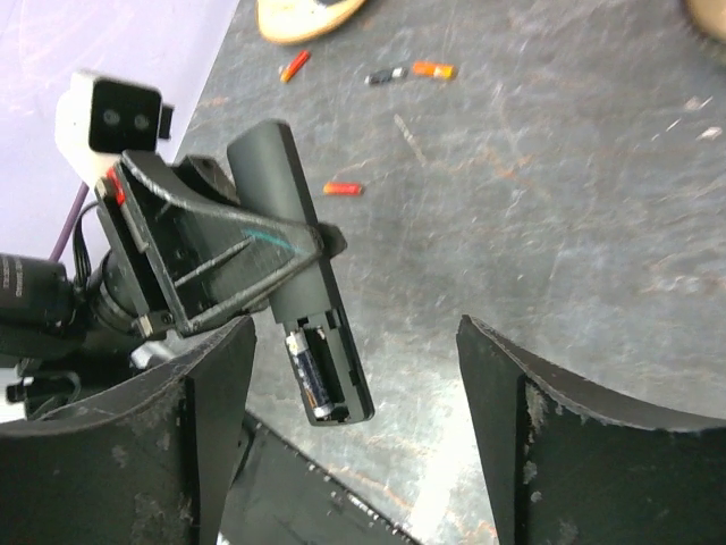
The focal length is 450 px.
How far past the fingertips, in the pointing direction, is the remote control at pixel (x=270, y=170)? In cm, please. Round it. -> approx. 9 cm
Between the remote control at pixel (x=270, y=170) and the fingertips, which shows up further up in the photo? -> the remote control at pixel (x=270, y=170)
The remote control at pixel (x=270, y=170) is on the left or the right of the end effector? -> left
